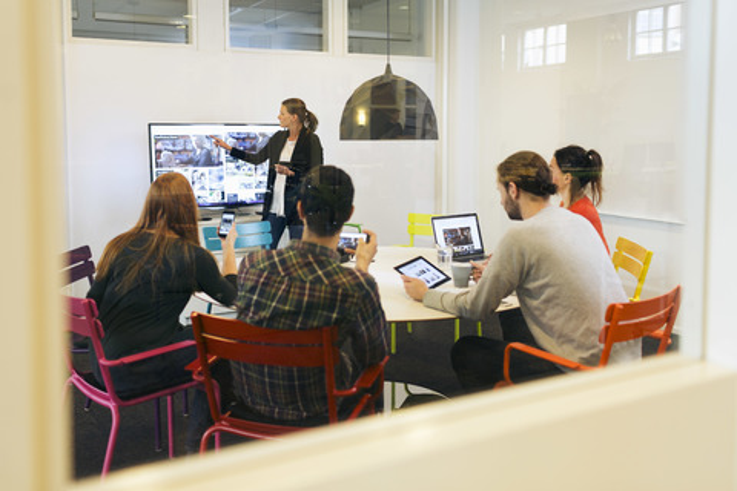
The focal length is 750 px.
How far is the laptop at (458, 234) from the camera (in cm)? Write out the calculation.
Edges: (433, 237), (482, 237)
Physical size ≈ 18.9 cm
Size in the image = 482 - 433 = 49 px
Depth = focal length * physical size / size in the image = 750 * 18.9 / 49 = 289.3 cm
